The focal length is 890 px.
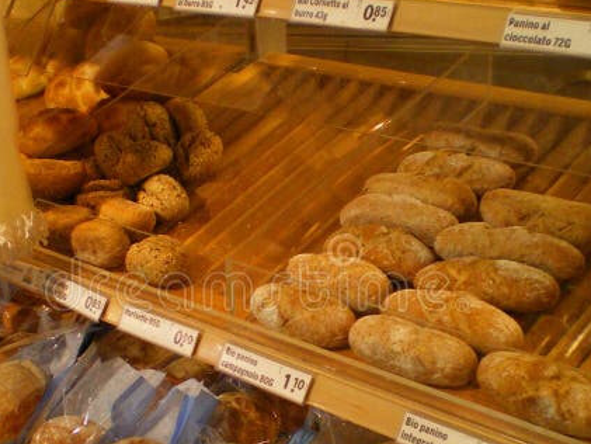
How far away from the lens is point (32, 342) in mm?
1660

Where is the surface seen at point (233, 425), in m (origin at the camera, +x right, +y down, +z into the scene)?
(-0.10, 0.33, 1.44)

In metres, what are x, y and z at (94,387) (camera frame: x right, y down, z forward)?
(-0.35, 0.29, 1.52)

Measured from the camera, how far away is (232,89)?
5.79 feet

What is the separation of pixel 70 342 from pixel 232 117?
0.54 metres

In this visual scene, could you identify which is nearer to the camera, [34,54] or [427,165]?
[427,165]

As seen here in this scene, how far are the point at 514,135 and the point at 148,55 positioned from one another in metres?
0.75

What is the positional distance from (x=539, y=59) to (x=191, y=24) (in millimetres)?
680

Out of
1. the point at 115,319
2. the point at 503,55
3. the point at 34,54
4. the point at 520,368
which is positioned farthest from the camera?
the point at 34,54

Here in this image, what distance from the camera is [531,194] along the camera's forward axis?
1.28 m

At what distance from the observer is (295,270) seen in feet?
4.08

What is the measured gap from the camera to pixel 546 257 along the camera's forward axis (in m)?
1.15

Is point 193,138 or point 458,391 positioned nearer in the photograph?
point 458,391

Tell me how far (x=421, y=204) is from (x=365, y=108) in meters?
0.38

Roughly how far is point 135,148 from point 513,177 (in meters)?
0.65

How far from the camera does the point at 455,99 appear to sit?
1.59 m

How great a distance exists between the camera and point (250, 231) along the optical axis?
147 centimetres

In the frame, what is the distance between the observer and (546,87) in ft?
5.14

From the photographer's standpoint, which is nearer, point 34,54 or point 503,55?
point 503,55

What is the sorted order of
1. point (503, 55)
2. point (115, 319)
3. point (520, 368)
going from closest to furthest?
point (520, 368) < point (115, 319) < point (503, 55)

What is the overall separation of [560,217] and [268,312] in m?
0.41

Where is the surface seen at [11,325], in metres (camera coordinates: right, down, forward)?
(-0.56, 0.20, 1.73)

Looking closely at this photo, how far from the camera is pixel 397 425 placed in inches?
39.0
